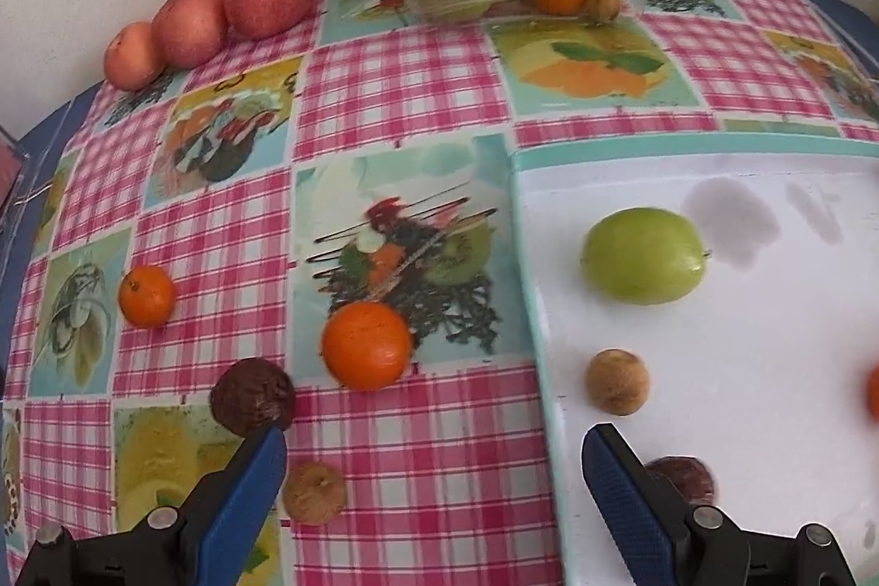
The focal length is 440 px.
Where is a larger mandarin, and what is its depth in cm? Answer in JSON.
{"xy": [366, 345], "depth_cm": 16.0}
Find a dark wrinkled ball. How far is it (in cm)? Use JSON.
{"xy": [253, 397], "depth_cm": 15.9}
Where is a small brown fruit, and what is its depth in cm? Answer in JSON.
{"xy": [618, 381], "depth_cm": 14.6}
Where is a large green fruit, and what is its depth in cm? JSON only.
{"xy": [644, 255], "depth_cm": 14.5}
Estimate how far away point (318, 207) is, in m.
0.22
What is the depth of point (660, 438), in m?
0.15
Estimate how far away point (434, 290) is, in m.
0.19
